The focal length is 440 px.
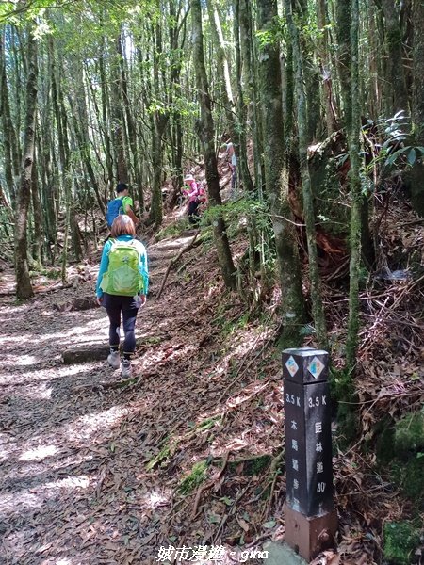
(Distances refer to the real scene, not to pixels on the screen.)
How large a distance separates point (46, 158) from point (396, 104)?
539 inches

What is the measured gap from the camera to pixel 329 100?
15.2ft

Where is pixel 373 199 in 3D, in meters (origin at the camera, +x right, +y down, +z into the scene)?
(1.40, -0.72, 3.82)

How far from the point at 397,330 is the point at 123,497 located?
236 cm

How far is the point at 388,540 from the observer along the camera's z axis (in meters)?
2.16

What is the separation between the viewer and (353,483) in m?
2.51

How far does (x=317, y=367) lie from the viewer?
2328 millimetres

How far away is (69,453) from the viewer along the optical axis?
398 centimetres

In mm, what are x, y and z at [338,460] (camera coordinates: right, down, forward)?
(772, 1088, 2688)

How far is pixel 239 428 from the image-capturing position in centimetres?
341

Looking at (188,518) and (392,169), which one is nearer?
(188,518)

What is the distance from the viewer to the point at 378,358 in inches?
121

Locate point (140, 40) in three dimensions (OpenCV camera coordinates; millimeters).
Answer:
(-2132, -7271, 13219)

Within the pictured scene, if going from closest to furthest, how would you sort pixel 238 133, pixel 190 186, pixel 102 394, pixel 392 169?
pixel 392 169
pixel 102 394
pixel 238 133
pixel 190 186

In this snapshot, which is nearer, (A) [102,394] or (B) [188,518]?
(B) [188,518]

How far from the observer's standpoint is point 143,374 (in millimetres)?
5156

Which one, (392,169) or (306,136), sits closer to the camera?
(306,136)

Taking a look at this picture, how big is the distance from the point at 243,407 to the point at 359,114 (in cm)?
235

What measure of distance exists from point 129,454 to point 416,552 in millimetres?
2441

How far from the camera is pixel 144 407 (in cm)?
451

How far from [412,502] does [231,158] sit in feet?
30.3

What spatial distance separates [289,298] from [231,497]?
5.51ft

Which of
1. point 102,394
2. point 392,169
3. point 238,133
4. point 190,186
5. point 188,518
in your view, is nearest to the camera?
point 188,518
